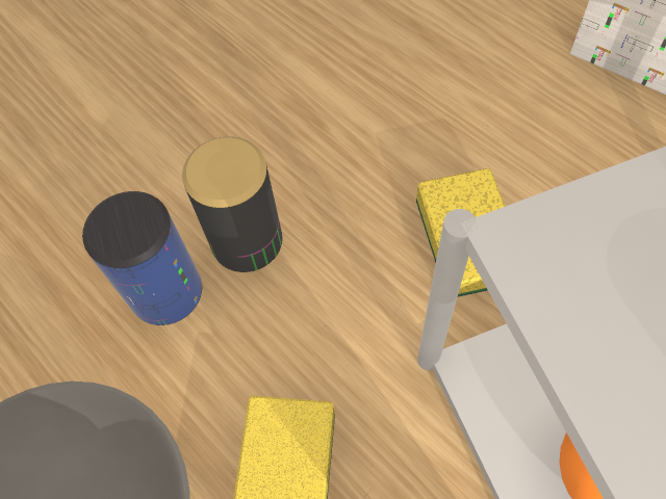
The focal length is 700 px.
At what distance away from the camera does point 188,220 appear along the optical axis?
25.98 inches

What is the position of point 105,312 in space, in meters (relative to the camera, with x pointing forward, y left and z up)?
(0.620, 0.202, -0.056)

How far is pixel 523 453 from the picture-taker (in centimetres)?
53.3

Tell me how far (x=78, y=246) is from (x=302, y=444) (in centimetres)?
29.1

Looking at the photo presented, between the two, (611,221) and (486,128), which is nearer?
(611,221)

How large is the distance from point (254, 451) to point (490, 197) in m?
0.30

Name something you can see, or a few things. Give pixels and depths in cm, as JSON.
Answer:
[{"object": "can", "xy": [143, 257], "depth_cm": 50.7}]

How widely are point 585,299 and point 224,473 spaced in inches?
12.85

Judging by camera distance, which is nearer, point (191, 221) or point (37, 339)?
point (37, 339)

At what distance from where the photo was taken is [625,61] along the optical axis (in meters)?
0.70

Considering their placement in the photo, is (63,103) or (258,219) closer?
(258,219)

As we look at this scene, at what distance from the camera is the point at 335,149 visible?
2.267ft

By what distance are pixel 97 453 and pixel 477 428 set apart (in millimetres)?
301

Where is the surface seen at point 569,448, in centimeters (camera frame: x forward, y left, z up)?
(48.3, -16.4, -13.8)

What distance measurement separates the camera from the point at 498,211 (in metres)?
0.38

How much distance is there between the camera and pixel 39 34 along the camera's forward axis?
78.2 cm

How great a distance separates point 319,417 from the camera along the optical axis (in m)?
0.53

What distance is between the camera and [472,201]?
0.62 m
